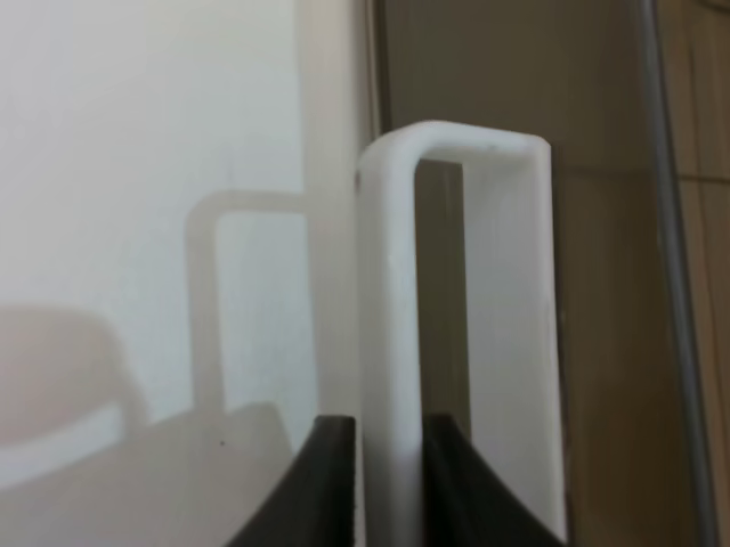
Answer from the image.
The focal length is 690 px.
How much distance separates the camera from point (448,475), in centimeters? About 9.4 centimeters
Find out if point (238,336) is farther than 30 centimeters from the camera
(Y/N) N
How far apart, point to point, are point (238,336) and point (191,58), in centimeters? About 6.5 centimeters
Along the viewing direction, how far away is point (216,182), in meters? About 0.162 meters
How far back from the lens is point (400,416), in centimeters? About 10.1 centimeters
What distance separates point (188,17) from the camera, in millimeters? About 160 millimeters
